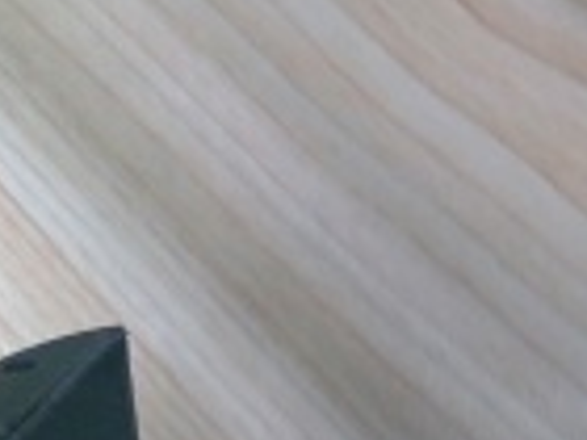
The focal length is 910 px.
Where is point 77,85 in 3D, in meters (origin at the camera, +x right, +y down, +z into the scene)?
(-0.027, -0.017, 0.129)

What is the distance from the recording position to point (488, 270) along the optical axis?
122 mm

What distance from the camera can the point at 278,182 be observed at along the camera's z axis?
125mm

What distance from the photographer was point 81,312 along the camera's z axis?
0.115m

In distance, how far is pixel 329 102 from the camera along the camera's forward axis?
0.429ft

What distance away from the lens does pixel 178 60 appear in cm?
13.2

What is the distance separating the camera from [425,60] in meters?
0.135

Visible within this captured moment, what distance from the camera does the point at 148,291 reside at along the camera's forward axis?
4.61 inches

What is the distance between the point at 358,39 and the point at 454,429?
5.9 cm

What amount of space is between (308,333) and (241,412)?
13 mm

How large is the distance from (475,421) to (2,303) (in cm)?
5.9

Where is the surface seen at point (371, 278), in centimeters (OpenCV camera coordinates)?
(1.0, 0.8, 12.0)

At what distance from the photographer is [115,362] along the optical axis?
0.083 m

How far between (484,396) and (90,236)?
0.053m

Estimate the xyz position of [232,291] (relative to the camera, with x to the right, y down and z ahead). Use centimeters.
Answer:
(-0.7, 0.9, 11.8)

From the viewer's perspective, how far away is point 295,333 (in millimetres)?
116

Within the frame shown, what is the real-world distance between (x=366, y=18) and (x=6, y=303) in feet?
0.208

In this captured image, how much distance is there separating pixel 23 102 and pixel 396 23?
5.2 centimetres
